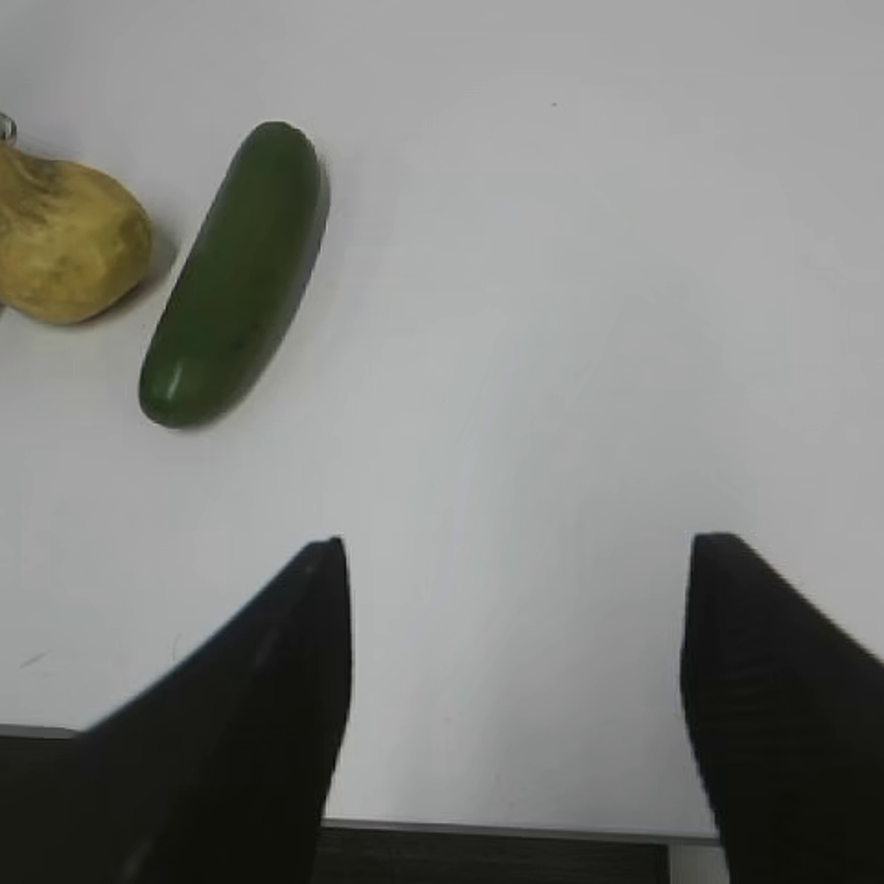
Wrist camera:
If this camera image were flipped horizontally twice, which side of the yellow pear would the cucumber be on: right or left? -> right
With zero at the image's left edge, would a horizontal ruler reading at the cucumber exceed one at the yellow pear? -> yes
